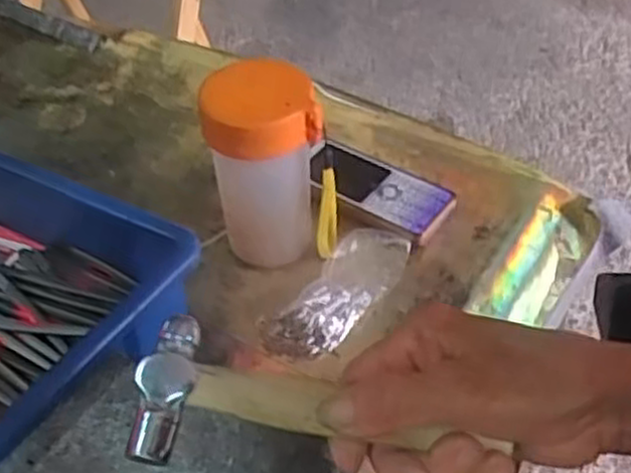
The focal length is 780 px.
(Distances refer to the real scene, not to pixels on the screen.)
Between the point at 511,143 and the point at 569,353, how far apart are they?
1253 millimetres

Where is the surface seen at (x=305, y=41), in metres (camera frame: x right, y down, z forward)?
(-0.023, -0.439, 1.770)

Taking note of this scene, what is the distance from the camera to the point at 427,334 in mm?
309

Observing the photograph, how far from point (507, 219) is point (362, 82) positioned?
1.126 m

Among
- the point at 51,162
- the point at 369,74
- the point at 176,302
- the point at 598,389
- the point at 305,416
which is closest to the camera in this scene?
the point at 598,389

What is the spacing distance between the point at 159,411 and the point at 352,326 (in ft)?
0.700

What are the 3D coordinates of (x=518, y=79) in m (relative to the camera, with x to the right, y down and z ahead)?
(0.421, -0.326, 1.631)

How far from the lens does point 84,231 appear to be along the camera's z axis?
517mm

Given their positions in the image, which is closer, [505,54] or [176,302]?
[176,302]

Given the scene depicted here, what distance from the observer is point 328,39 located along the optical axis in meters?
1.786

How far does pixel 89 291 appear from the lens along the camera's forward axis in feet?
1.619

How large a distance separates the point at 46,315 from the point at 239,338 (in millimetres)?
119

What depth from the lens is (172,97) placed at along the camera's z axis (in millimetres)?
693

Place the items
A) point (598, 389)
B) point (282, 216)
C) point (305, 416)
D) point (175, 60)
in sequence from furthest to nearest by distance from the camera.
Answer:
point (175, 60)
point (282, 216)
point (305, 416)
point (598, 389)

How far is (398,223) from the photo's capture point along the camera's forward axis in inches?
21.74

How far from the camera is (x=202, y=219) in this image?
58.4cm

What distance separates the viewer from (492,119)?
61.15 inches

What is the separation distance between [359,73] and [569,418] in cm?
144.1

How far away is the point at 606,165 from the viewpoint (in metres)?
1.444

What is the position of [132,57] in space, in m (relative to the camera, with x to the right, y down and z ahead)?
(-0.173, -0.168, 0.736)

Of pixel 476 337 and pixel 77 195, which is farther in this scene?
pixel 77 195

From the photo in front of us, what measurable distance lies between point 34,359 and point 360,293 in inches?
8.01
